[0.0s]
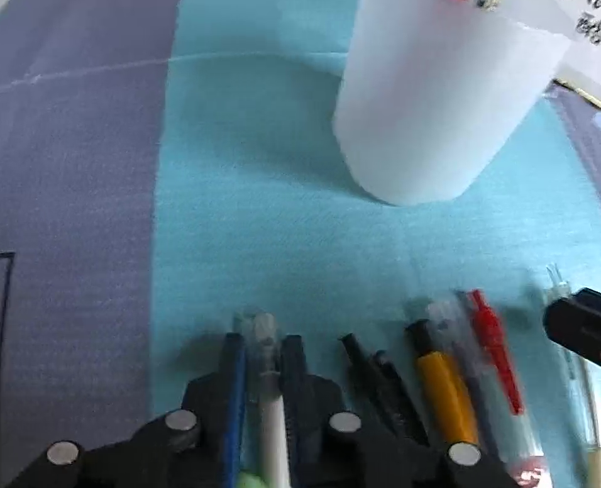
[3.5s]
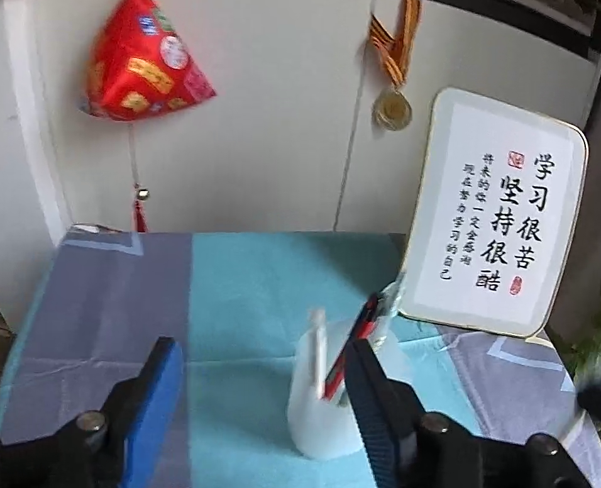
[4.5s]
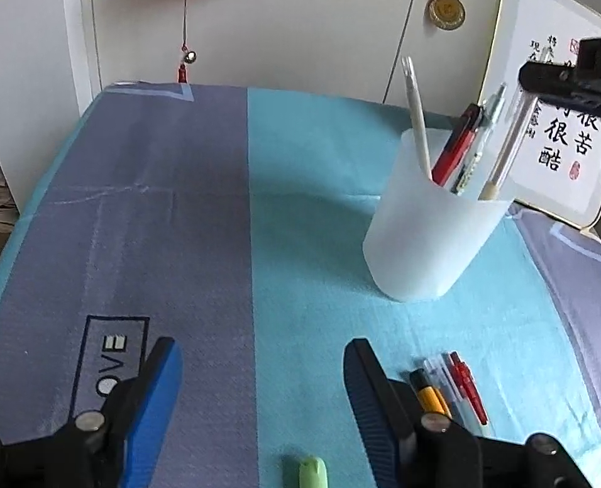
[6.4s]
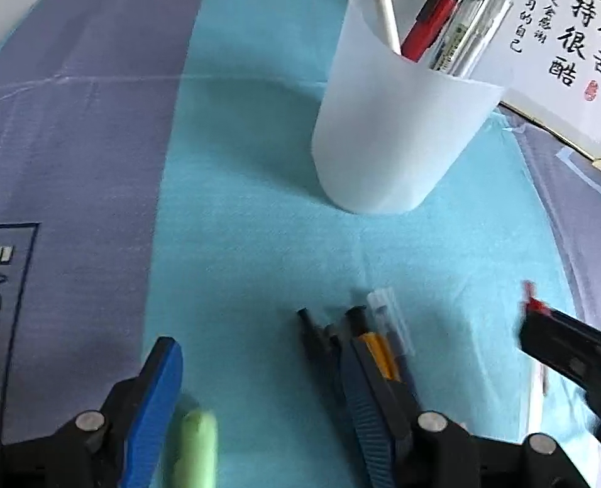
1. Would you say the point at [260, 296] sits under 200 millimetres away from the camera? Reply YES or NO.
YES
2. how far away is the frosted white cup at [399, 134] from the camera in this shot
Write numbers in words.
one hundred forty-nine millimetres
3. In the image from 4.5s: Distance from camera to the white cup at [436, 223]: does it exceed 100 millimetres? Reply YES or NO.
YES
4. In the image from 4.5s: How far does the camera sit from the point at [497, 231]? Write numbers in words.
three hundred twenty-four millimetres
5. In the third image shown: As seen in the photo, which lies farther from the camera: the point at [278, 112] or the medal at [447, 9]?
the medal at [447, 9]
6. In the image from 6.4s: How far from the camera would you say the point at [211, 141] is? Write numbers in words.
two hundred five millimetres
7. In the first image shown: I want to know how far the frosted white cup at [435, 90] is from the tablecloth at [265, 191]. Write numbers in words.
seventy-nine millimetres
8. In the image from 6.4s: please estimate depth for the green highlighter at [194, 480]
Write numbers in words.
one hundred eighteen millimetres
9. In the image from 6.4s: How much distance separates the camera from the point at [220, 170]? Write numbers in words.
one hundred ninety-seven millimetres
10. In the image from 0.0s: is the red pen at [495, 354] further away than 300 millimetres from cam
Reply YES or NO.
NO
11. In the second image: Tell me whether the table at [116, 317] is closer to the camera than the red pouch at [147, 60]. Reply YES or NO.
YES
